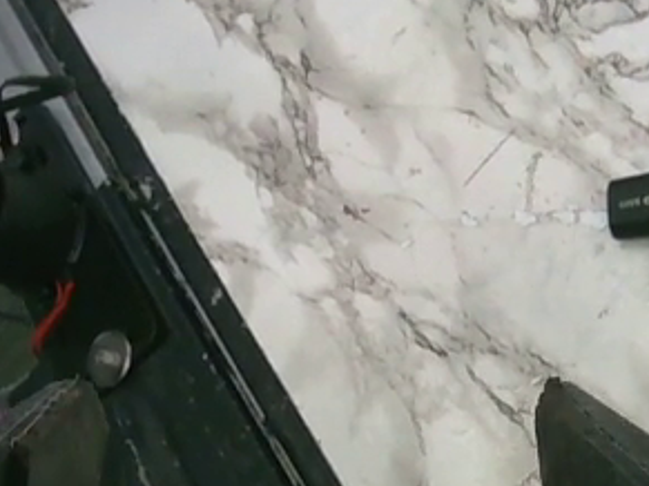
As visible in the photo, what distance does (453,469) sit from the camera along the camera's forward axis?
34.8 centimetres

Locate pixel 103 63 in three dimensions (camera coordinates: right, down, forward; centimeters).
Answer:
(-13.2, -10.7, 53.3)

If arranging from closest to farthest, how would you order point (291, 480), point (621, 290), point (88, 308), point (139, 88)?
point (621, 290) → point (291, 480) → point (88, 308) → point (139, 88)

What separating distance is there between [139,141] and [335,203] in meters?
0.144

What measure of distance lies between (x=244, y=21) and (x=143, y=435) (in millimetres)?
225

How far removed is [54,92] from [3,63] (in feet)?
0.251

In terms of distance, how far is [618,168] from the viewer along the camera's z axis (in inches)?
13.56

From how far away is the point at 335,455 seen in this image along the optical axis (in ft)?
1.240

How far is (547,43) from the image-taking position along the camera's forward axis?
37.6 cm

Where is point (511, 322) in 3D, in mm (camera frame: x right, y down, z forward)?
(76, 32, 351)

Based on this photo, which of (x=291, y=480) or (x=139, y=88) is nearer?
(x=291, y=480)

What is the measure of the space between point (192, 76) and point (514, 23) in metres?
0.186

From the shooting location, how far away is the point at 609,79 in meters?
0.357

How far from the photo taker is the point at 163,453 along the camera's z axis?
427 mm

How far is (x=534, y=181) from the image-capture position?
363 mm

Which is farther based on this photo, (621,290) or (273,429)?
(273,429)

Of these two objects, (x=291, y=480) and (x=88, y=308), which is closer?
(x=291, y=480)

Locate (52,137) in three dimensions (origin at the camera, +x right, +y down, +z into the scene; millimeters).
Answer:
(-162, -63, 530)

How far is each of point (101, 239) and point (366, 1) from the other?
0.626 ft

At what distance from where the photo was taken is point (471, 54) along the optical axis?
0.396 metres

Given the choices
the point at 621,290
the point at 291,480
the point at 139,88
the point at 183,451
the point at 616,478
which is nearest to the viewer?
the point at 616,478

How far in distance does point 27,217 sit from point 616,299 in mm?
294

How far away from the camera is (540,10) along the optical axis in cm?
38.2
